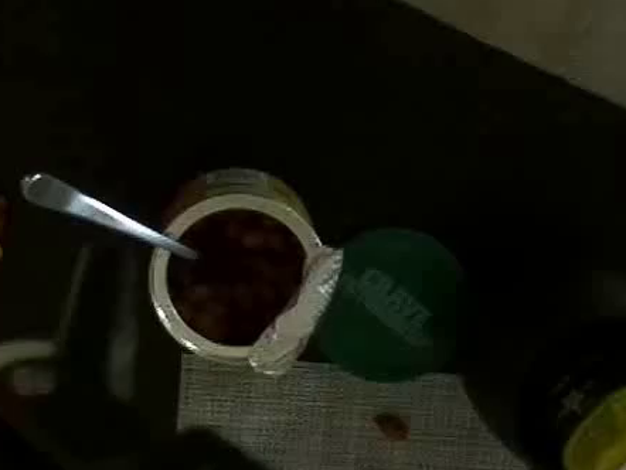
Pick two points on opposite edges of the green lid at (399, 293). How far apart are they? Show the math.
Physical size ≈ 8.6 cm
Endpoints: (370, 380), (420, 234)
Size in the image = √((420 − 370)² + (380 − 234)²) = 154 px
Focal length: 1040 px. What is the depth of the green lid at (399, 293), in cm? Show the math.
Depth = focal length × physical size / size in the image = 1040 × 8.6 / 154 = 58.1 cm
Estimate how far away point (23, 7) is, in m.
0.53
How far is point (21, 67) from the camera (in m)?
0.54
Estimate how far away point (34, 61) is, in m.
0.54
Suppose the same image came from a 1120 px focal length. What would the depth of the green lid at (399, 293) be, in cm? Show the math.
Depth = focal length × physical size / size in the image = 1120 × 8.6 / 154 = 62.5 cm
